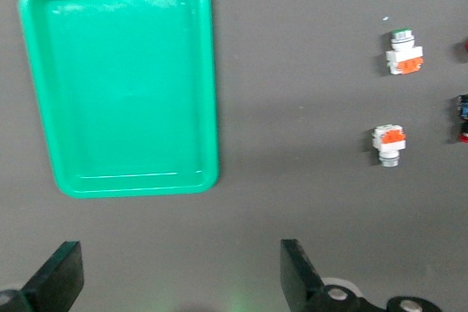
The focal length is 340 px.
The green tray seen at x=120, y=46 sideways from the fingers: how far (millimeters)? 116mm left
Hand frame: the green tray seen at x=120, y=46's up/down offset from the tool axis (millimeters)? 162mm up
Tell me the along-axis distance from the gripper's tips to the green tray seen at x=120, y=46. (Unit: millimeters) 360mm
